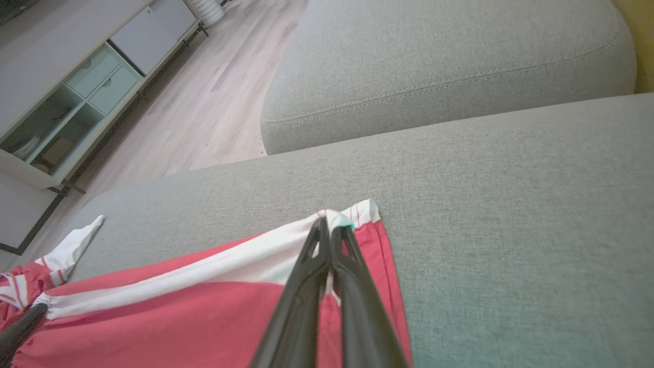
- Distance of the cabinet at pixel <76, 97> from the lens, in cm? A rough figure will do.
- 157 cm
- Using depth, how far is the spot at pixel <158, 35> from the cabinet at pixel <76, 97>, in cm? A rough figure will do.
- 86 cm
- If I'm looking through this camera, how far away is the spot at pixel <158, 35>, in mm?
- 2014 mm
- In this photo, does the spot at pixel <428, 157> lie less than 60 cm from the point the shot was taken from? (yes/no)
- yes
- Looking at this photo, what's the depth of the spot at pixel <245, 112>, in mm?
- 1253 mm
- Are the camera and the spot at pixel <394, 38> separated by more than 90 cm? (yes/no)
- no
